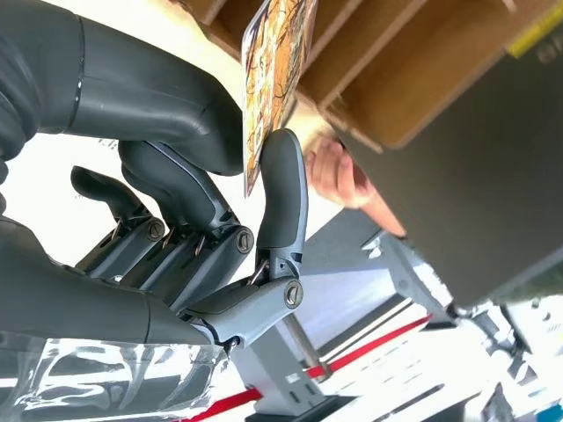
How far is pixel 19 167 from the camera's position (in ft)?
0.77

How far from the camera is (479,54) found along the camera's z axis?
7.99 inches

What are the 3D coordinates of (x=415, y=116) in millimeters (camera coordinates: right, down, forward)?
(76, -54, 219)

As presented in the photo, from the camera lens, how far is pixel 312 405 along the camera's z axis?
1340 millimetres

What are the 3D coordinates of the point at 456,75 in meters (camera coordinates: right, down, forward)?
(0.095, -0.074, 0.209)

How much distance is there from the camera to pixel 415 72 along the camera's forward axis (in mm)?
224

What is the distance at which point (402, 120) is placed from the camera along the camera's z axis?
22.4 centimetres

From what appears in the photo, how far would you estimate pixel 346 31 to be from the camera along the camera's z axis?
20.3 cm

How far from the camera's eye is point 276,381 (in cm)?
137.2

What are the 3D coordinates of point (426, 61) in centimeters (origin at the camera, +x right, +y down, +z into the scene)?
(8.3, -8.6, 22.1)

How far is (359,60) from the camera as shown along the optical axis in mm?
195

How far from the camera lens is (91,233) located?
32.0 centimetres
